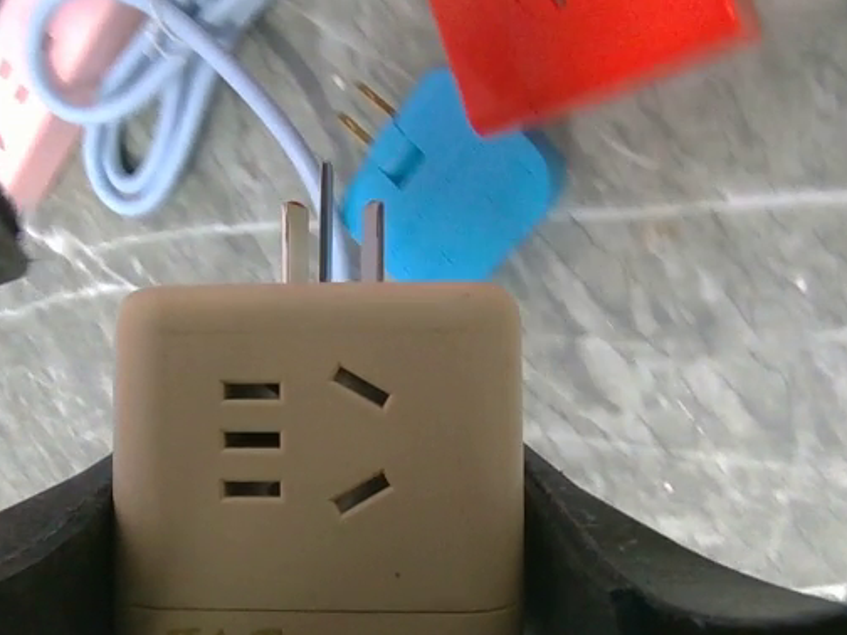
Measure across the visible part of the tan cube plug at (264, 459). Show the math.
Real size ≈ 5.4 cm
Opposite edges: (115, 459), (521, 459)
Size in the image = 521 - 115 = 406 px
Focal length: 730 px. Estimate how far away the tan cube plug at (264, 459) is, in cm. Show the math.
Depth = focal length · real size / size in the image = 730 · 5.4 / 406 = 9.7 cm
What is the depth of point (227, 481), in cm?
9.3
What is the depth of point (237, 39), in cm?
26.4
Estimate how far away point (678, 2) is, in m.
0.140
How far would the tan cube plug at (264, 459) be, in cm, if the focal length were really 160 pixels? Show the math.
Depth = focal length · real size / size in the image = 160 · 5.4 / 406 = 2.1 cm
